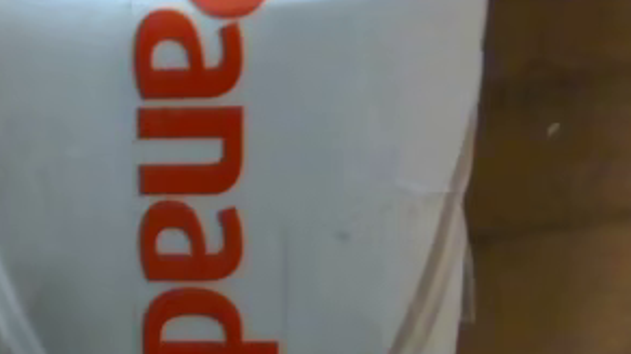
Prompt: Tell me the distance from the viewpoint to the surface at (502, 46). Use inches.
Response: Maybe 3.7 inches.

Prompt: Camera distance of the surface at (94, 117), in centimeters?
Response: 5.4 centimeters.

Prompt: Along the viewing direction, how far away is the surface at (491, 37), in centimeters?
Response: Depth: 9.3 centimeters.

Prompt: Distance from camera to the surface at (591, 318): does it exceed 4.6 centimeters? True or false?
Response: True.

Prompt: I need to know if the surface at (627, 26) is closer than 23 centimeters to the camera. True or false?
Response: True.

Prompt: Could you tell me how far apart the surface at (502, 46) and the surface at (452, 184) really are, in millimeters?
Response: Around 37 millimeters, point to point.

